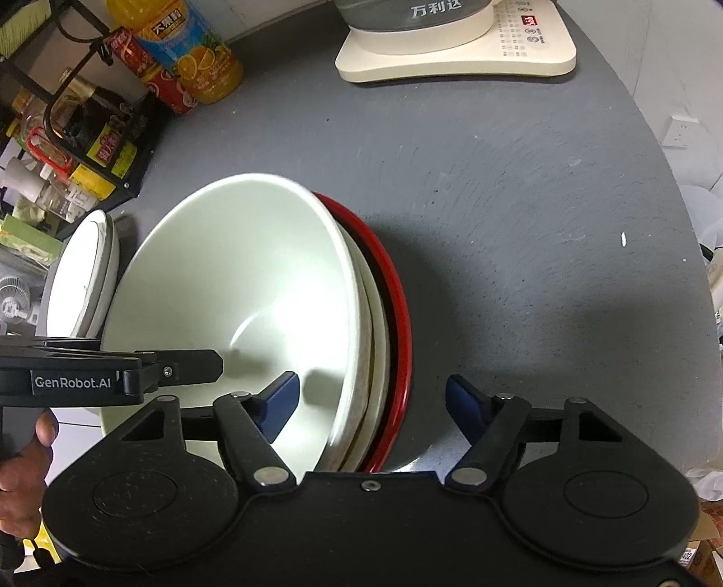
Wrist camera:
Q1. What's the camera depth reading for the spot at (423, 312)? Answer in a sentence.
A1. That's 192 mm.

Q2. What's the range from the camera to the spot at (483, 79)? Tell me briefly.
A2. 229 mm from the camera.

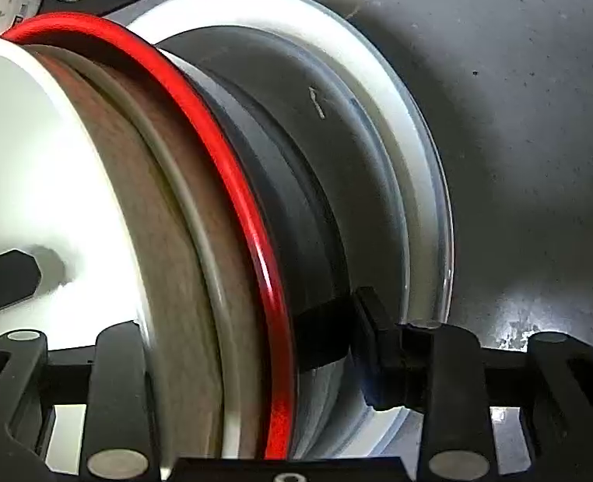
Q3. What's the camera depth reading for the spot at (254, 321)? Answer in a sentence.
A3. That's 107 mm.

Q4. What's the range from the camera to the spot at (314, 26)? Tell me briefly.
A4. 175 mm from the camera.

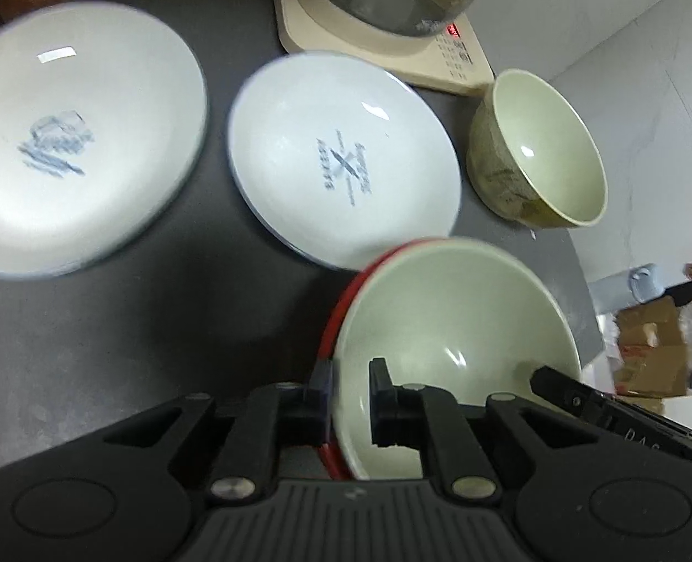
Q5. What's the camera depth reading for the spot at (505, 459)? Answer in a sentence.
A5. That's 77 mm.

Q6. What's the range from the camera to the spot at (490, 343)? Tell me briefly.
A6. 226 mm from the camera.

